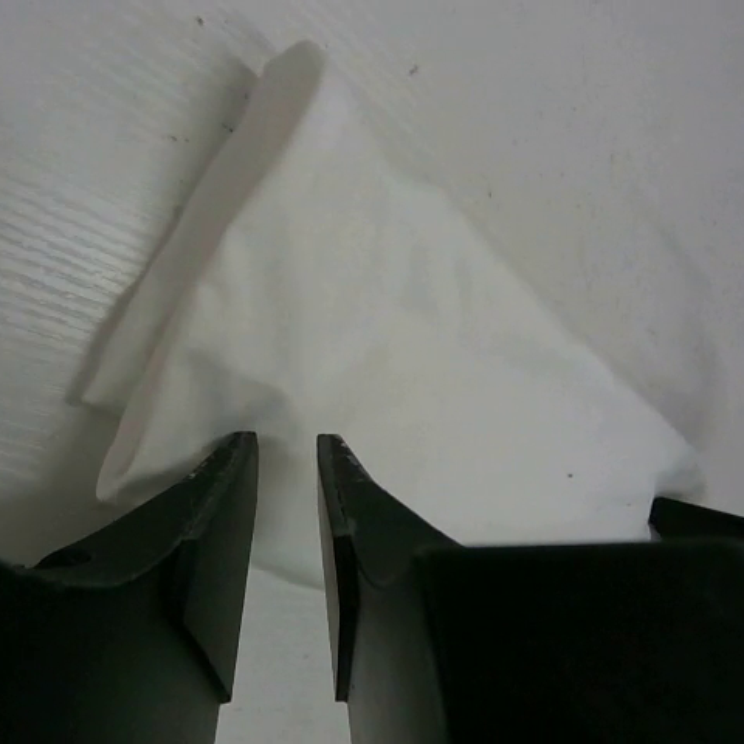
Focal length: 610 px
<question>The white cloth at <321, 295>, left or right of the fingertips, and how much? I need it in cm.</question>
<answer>That's 1.0 cm to the right.</answer>
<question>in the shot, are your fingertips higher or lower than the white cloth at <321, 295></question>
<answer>In the shot, the fingertips appear lower than the white cloth at <321, 295>.</answer>
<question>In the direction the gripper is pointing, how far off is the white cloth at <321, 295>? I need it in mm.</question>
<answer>36 mm ahead.</answer>
